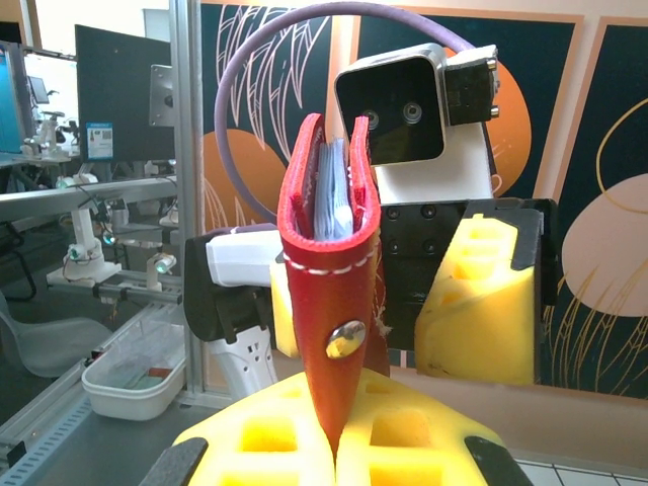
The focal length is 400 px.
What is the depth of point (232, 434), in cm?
6.5
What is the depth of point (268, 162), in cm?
68.8
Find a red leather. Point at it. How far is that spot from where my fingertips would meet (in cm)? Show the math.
Where the fingertips would meet: at (332, 394), depth ≈ 9.3 cm
Red leather: at (331, 273), depth ≈ 5.4 cm
Ahead = object depth - fingertip depth = 5.4 - 9.3 = -3.9 cm
Right of the fingertips ≈ -0.1 cm
Down from the fingertips ≈ -3.1 cm
Distance = √(ahead² + right² + down²) = √((-3.9)² + (-0.1)² + (-3.1)²) = 5.0 cm
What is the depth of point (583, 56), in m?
0.58
